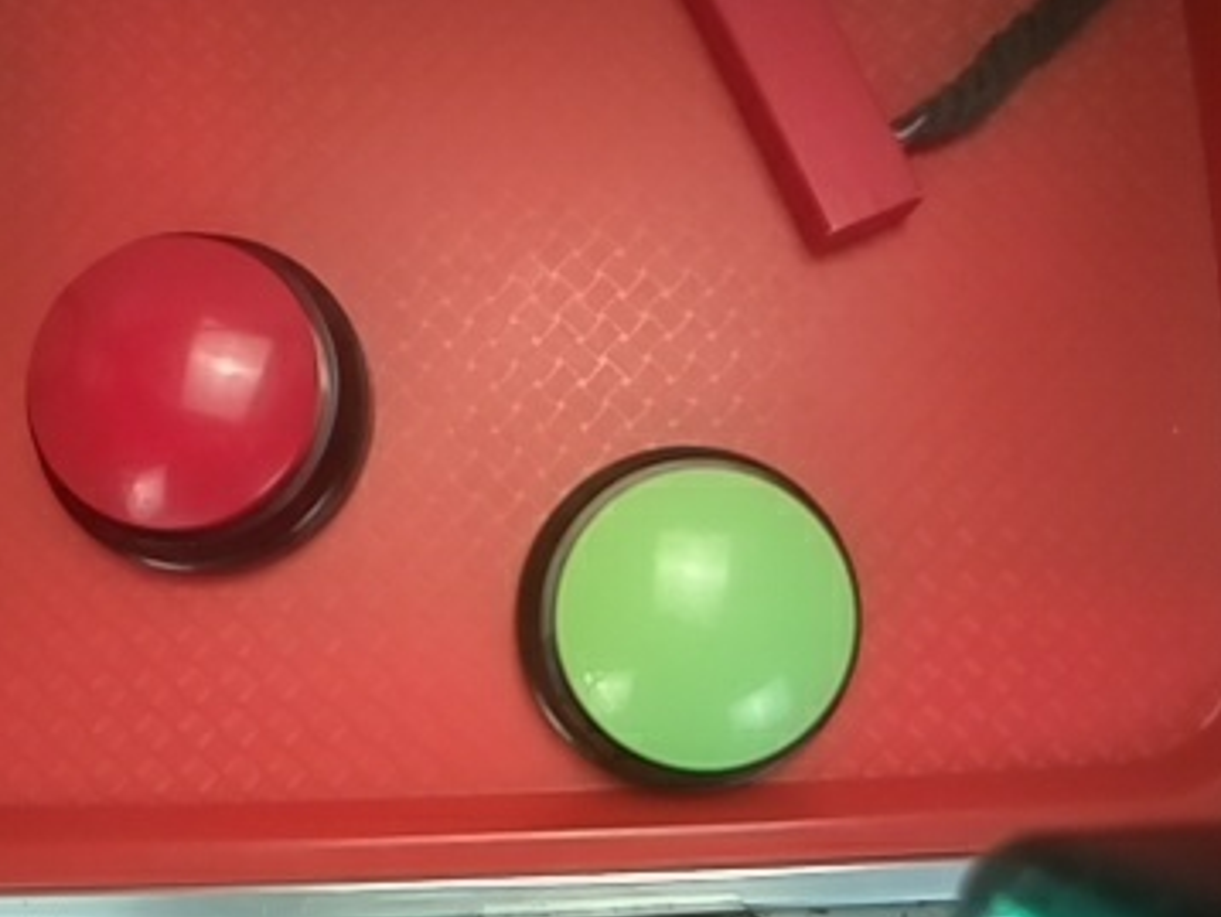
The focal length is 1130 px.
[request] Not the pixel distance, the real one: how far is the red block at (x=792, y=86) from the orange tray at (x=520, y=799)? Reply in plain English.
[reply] Measured point to point, the red block at (x=792, y=86) and the orange tray at (x=520, y=799) are 19.8 centimetres apart.
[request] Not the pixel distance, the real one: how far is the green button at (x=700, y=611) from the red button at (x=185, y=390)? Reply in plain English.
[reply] Measured point to point, the green button at (x=700, y=611) and the red button at (x=185, y=390) are 13.1 centimetres apart.
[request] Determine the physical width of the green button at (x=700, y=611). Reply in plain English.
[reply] The width across the green button at (x=700, y=611) works out to 8.1 centimetres.
